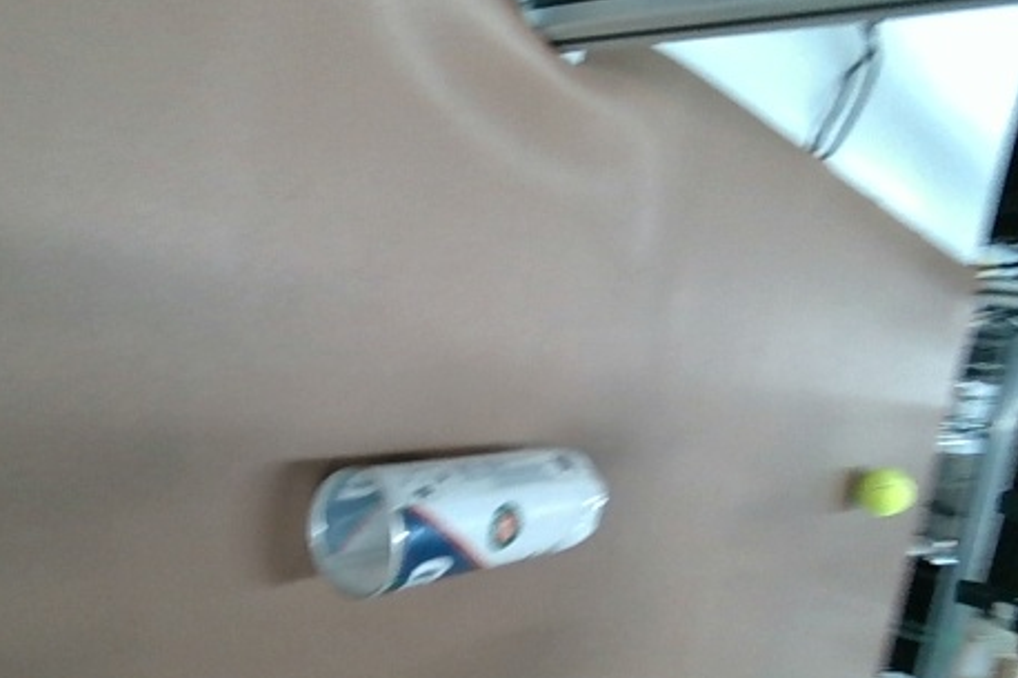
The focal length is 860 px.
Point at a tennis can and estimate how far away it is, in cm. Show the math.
Position in the image: (458, 521)
Edges: (449, 456), (464, 571)
Apparent span = √((464 - 449)² + (571 - 456)²) = 116 px
Physical span ≈ 7.3 cm
Distance = focal length · physical span / apparent span = 860 · 7.3 / 116 = 54.1 cm
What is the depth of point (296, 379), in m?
0.492
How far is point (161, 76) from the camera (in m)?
0.398
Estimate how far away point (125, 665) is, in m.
0.451
